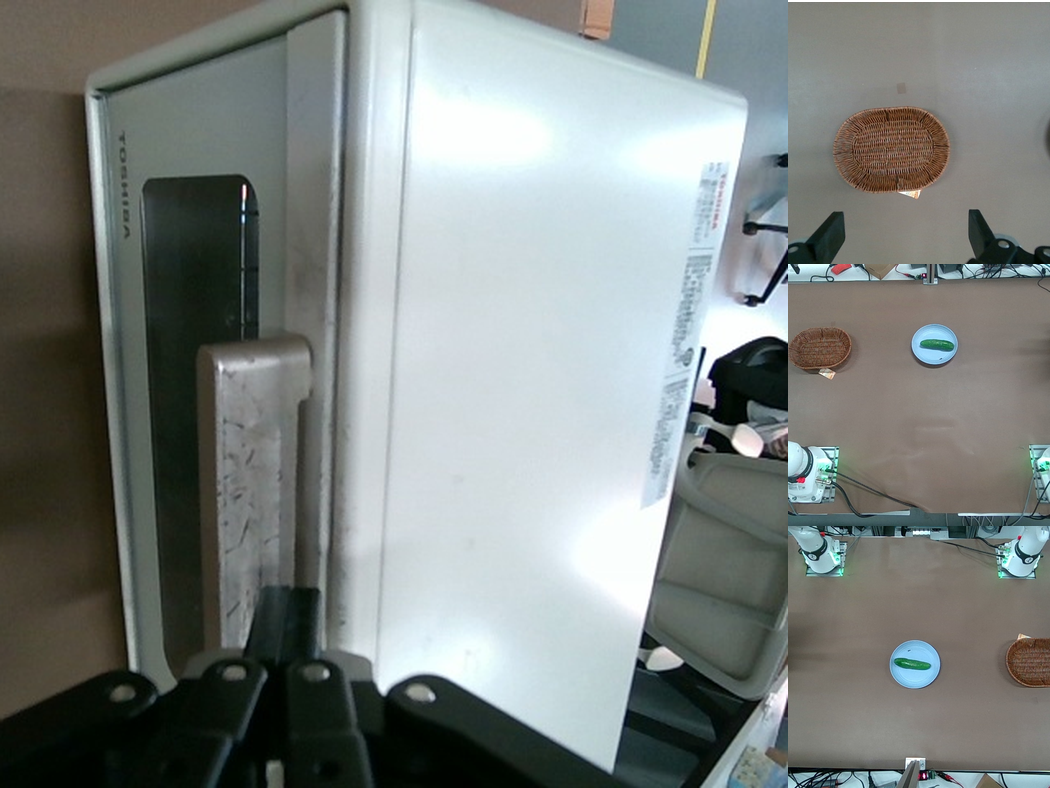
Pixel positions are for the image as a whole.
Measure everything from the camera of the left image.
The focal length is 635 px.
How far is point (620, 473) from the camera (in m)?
0.255
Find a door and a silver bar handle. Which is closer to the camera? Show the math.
Door: pixel (176, 328), depth ≈ 23.0 cm
Silver bar handle: pixel (253, 477), depth ≈ 16.0 cm
Depths: 16.0 < 23.0
Closer: silver bar handle
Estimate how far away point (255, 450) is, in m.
0.158
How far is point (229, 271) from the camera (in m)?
0.191
